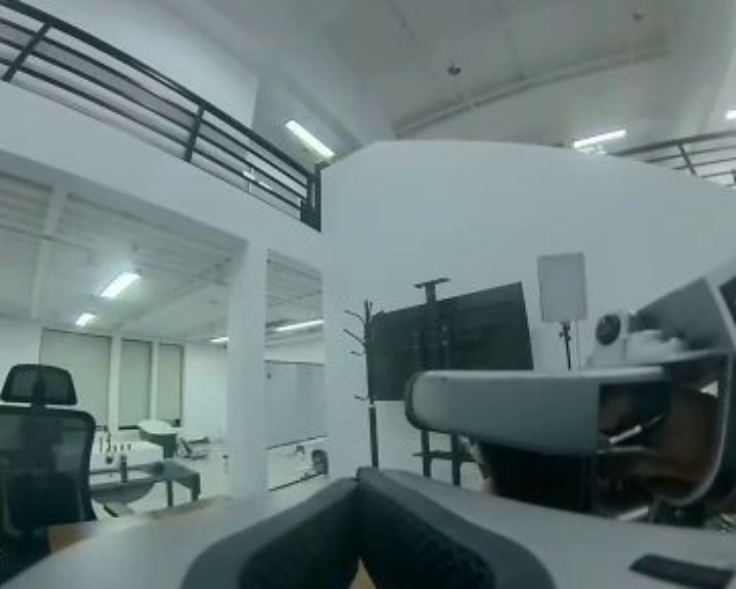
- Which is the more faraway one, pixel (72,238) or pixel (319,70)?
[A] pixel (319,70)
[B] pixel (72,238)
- A
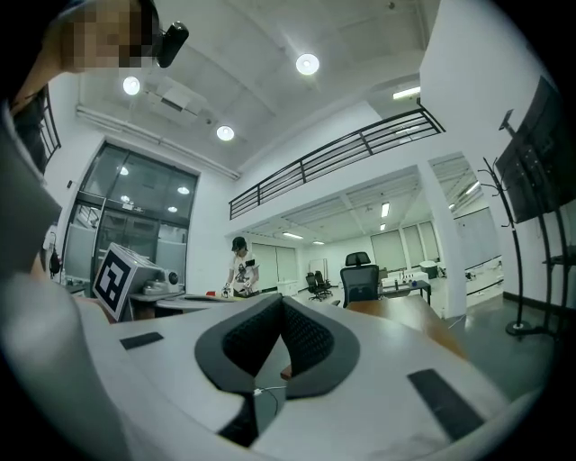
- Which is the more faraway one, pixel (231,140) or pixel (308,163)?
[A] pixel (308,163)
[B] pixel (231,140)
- B
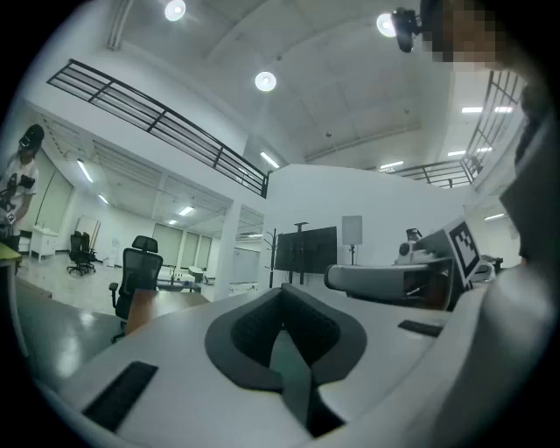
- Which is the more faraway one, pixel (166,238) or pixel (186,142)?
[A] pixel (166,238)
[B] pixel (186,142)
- A
